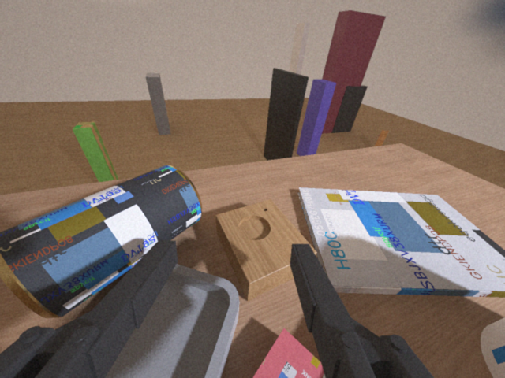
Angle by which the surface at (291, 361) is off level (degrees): 0°
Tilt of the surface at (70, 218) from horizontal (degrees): 10°
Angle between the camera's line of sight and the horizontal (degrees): 37°
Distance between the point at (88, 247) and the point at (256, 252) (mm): 113 mm
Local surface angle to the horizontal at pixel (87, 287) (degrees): 84°
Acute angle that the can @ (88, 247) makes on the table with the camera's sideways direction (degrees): 53°
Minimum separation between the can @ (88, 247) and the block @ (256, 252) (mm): 14 mm
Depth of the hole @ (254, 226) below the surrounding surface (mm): 5 mm
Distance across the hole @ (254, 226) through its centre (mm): 30 mm
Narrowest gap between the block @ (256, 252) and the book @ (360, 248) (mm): 11 mm
